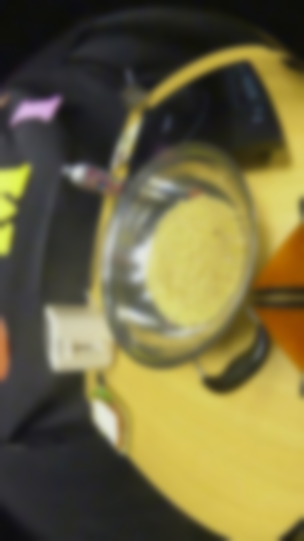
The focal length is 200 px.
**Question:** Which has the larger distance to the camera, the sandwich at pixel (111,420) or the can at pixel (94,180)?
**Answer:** The can

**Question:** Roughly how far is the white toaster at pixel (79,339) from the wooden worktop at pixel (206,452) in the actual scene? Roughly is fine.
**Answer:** 31cm

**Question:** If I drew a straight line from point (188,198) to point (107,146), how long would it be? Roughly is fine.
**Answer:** 66cm

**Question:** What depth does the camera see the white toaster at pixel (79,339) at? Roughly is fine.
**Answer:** 34cm

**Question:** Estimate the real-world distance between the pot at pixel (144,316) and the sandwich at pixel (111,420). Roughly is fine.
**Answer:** 26cm

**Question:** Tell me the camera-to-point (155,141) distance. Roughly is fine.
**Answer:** 31cm

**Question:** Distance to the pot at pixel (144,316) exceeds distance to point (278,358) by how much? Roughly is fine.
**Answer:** 13cm

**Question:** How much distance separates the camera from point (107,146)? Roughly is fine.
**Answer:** 69cm

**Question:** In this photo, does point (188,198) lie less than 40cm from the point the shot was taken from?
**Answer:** Yes

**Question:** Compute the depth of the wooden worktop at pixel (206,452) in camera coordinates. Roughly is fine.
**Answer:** 17cm

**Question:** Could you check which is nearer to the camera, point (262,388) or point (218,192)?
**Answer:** Point (262,388)

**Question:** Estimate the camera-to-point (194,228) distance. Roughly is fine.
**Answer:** 24cm

